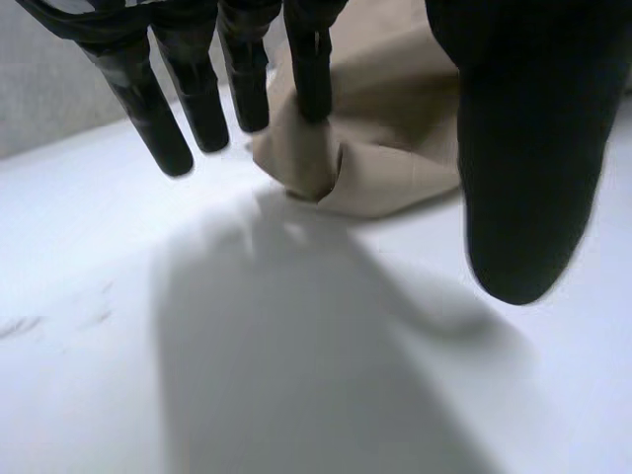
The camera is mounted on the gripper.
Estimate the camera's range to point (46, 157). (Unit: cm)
I'd estimate 57.5 cm.

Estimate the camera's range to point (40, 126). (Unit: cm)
I'd estimate 62.3 cm.

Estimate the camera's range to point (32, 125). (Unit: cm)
I'd estimate 61.9 cm.

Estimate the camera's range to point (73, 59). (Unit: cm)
I'd estimate 60.1 cm.

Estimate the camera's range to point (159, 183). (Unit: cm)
I'd estimate 45.1 cm.

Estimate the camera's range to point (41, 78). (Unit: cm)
I'd estimate 59.7 cm.

